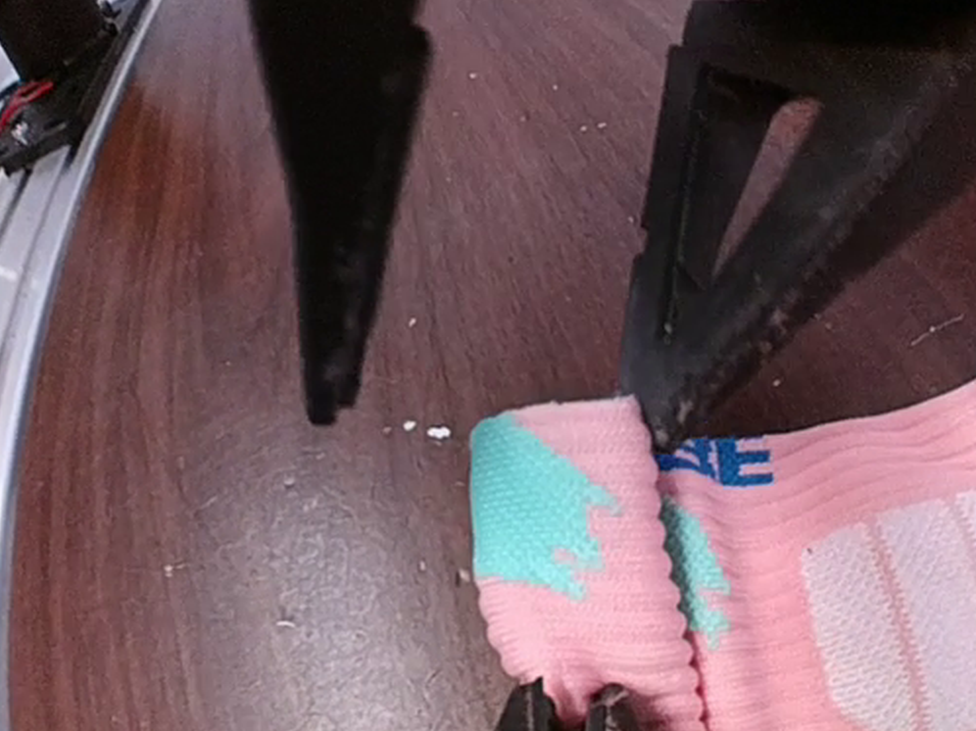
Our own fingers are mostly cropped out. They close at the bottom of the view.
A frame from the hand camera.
> Tell me whether the sock @ x=896, y=620 is above or below the gripper axis in the wrist view, and how far. Measure in centimeters.
up by 1
> left or right of the gripper, the sock @ x=896, y=620?
right
